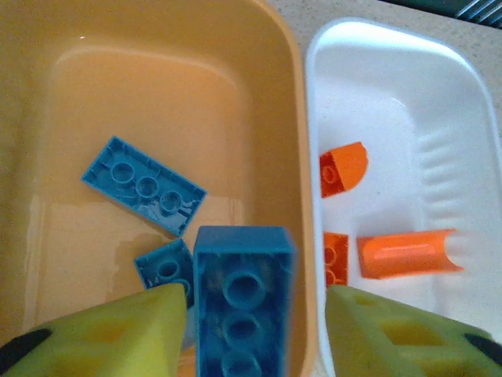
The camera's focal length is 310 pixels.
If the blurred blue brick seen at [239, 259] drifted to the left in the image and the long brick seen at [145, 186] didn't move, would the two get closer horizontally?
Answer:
yes
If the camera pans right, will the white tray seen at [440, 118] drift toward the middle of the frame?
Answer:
yes
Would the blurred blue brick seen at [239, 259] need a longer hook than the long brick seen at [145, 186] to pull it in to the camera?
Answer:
no
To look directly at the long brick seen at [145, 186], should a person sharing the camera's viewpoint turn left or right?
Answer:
left
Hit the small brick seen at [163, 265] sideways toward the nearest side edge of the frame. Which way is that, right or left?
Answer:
left
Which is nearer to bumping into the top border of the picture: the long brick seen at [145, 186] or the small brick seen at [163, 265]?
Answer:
the long brick
